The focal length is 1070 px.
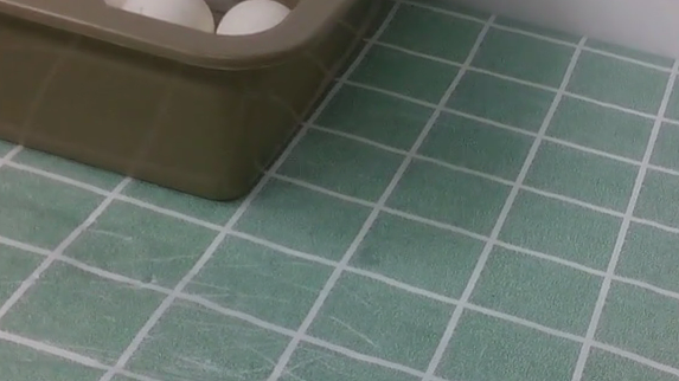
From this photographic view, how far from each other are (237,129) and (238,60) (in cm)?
4.8

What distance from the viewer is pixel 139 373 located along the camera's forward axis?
1.179 feet

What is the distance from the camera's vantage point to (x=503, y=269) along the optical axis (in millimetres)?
412

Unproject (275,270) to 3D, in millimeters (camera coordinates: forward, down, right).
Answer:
(403, 30, -24)

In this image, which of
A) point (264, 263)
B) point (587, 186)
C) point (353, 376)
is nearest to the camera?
point (353, 376)

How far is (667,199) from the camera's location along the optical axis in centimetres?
45.3

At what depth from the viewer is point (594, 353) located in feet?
1.239

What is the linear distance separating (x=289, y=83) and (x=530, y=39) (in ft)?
0.592

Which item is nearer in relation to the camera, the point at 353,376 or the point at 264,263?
the point at 353,376

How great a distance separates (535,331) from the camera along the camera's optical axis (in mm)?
385

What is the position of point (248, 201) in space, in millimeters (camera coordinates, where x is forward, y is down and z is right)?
(434, 5, -36)

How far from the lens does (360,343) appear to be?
376mm

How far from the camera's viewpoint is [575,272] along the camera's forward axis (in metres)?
0.412

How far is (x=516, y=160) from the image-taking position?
18.44 inches

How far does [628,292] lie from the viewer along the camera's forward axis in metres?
0.404

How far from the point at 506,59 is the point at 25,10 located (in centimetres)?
24.5

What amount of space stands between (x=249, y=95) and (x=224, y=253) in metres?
0.063

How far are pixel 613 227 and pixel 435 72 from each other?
0.421 ft

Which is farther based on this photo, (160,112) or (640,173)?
(640,173)

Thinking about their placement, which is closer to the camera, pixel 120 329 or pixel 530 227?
pixel 120 329

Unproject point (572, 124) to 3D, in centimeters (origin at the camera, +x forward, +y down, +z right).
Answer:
(49.4, -3.1, 10.8)

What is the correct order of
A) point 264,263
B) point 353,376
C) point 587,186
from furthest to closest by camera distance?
1. point 587,186
2. point 264,263
3. point 353,376

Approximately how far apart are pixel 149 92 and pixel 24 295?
3.29 inches
